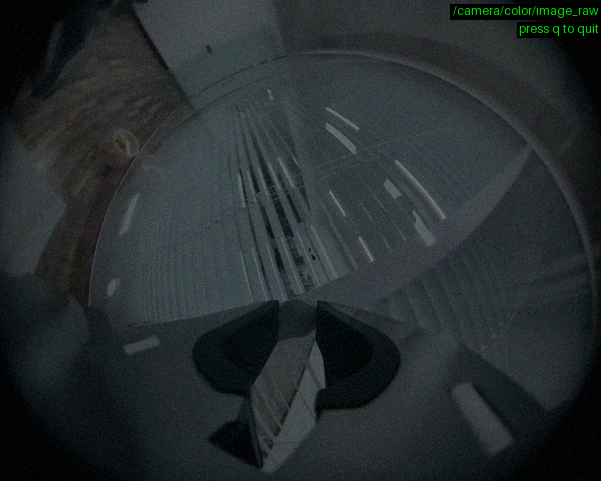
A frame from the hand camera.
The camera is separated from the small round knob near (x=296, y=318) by 4.1in.
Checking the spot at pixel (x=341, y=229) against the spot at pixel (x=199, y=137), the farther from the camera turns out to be the spot at pixel (x=199, y=137).
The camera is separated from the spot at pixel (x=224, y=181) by 9.5in.
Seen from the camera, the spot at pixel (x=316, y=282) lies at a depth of 5.8in.
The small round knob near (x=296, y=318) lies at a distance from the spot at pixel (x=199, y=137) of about 24.0in.
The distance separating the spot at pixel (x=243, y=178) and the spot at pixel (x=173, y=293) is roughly 9.0in.
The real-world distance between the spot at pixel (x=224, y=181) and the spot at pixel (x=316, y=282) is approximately 9.5in.
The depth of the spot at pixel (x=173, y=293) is 6.9in.
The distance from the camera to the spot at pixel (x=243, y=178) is 9.1in.
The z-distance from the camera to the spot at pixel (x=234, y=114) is 15.1in.
